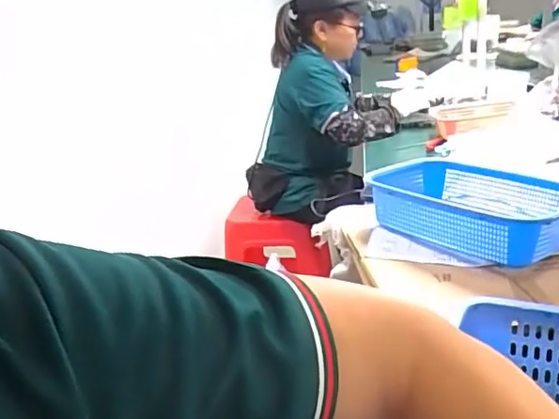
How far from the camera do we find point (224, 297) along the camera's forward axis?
0.765ft

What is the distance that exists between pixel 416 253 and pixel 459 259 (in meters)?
0.060

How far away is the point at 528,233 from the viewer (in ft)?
2.063

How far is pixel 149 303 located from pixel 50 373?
44mm

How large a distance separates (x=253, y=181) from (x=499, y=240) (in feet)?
4.161

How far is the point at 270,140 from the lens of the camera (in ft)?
5.871

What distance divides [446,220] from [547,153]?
74.2 cm

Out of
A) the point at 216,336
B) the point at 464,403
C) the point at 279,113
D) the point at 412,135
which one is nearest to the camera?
the point at 216,336

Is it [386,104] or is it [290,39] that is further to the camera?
[290,39]

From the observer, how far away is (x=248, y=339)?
0.723 ft

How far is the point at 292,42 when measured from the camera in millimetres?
1885

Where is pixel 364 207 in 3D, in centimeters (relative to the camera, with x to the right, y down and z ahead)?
(16.0, -0.4, 101.9)

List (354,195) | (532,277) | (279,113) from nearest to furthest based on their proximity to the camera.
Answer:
1. (532,277)
2. (354,195)
3. (279,113)

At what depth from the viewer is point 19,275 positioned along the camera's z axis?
19.5 centimetres

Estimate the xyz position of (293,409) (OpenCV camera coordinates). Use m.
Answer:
(0.006, 0.080, 0.219)

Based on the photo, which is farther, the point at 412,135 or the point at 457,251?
the point at 412,135

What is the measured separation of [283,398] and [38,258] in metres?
0.107

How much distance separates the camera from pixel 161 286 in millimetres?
224

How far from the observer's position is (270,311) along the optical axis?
0.778ft

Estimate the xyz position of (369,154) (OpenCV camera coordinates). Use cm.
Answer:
(26.3, -16.0, 159.1)

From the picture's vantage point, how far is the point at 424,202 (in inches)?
28.80

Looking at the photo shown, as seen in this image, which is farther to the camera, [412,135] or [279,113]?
[279,113]
